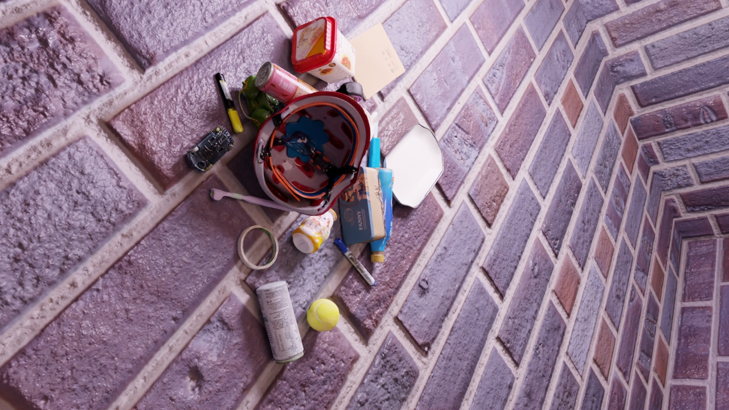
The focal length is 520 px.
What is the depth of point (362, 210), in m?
1.143
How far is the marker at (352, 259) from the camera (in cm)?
118.1
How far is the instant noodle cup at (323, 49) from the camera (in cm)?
117.2
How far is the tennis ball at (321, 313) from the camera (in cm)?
105.8
